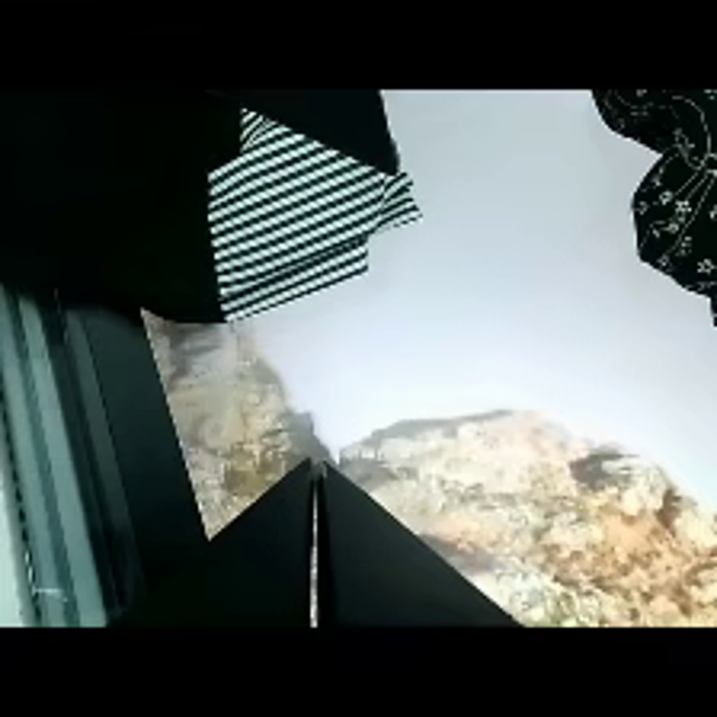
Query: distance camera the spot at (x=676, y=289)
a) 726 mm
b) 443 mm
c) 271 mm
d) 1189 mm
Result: b
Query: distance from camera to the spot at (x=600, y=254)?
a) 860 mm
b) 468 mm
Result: b
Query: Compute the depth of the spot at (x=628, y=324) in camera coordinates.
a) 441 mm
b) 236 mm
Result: a
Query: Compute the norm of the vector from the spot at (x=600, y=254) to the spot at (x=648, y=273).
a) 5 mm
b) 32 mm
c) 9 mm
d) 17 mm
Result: b
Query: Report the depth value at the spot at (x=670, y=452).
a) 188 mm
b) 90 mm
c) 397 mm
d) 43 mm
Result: c
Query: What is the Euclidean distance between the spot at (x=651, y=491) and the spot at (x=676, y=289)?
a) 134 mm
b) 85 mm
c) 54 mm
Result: a
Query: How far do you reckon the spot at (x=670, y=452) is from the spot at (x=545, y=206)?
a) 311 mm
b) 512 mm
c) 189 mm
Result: c
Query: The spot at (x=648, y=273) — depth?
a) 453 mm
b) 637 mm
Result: a
